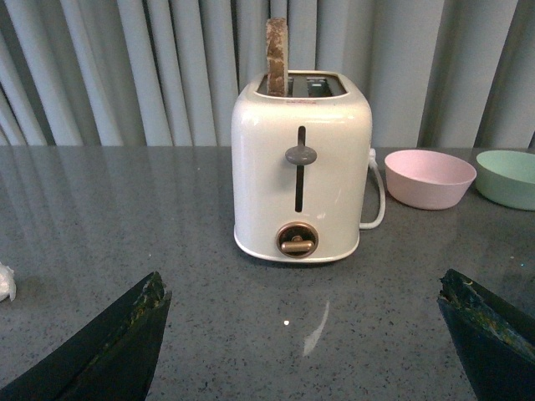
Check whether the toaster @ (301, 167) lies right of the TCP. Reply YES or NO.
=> YES
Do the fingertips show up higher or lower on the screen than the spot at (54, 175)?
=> lower
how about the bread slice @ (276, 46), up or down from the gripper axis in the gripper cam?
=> up
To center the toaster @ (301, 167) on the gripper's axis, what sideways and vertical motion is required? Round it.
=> right: 2 centimetres, down: 4 centimetres
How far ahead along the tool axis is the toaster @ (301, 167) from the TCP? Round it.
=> about 17 centimetres
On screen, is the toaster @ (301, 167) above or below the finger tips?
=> above
